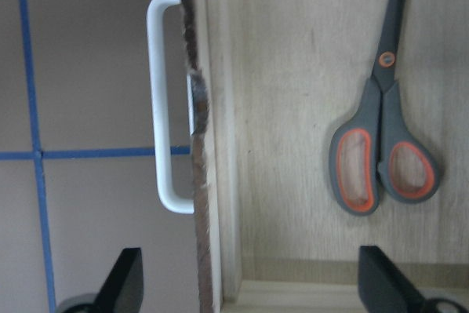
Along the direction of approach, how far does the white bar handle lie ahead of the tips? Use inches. 4.5
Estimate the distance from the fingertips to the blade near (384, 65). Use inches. 7.2
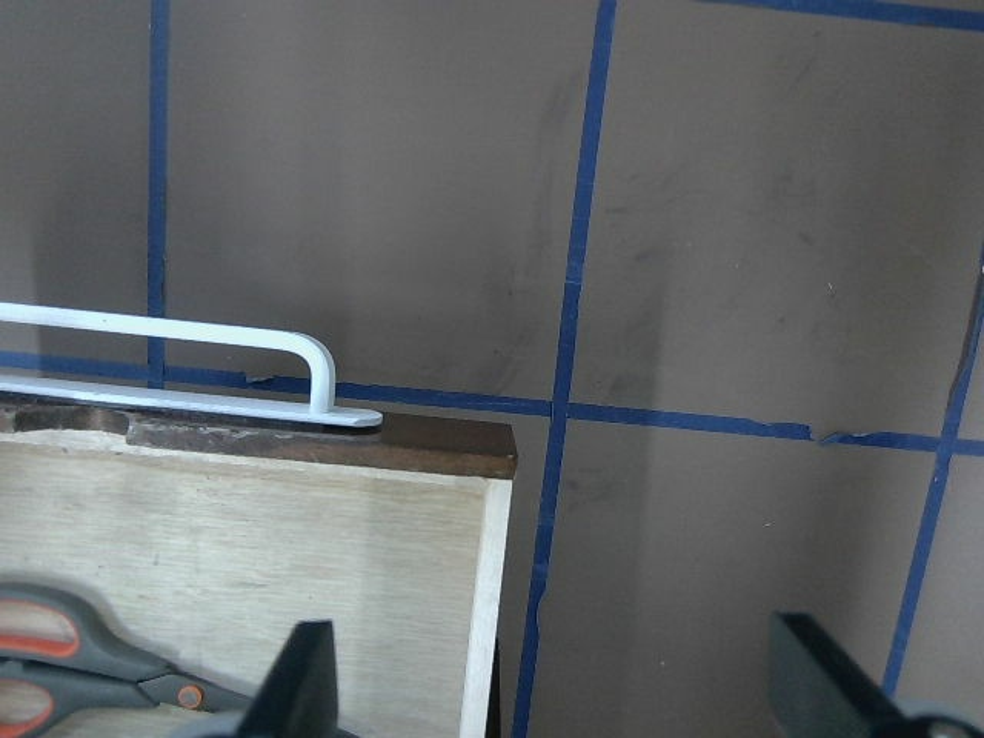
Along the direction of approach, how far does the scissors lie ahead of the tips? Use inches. 6.1
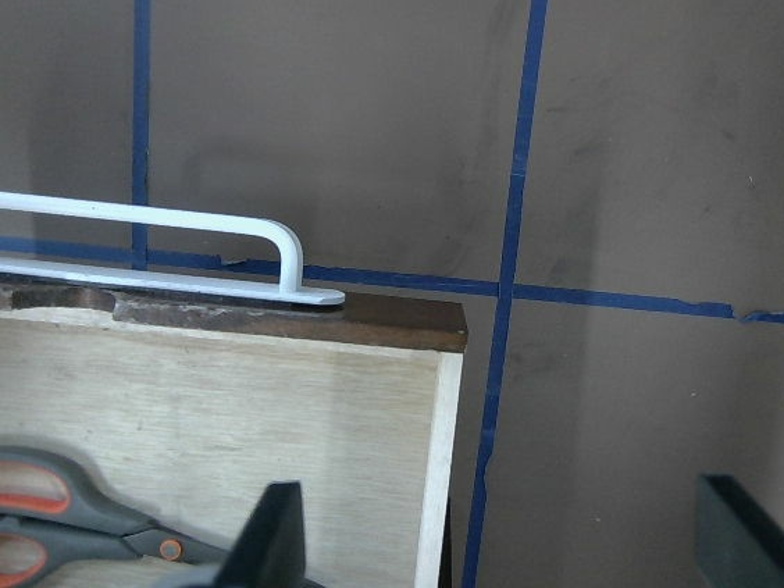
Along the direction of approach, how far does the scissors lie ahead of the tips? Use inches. 6.0
